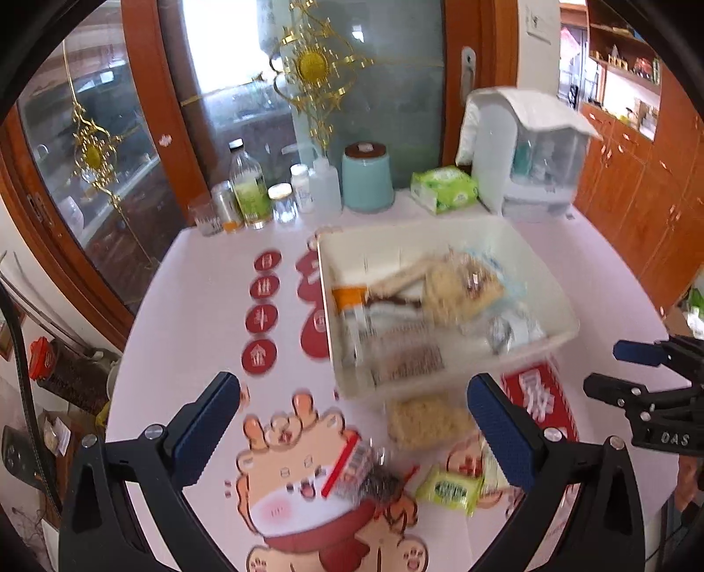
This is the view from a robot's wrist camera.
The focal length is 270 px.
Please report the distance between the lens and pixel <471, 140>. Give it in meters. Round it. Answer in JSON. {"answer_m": 0.50}
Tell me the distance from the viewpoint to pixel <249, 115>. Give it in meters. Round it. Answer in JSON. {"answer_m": 0.47}
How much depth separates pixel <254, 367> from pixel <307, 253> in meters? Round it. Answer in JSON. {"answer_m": 0.14}
